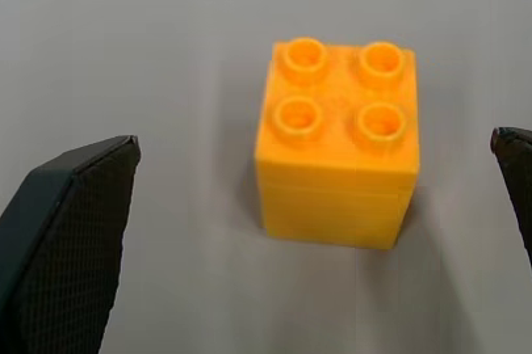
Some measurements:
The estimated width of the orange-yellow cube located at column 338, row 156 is 1.3 inches.
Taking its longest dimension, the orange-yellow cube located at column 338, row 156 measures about 1.9 inches.
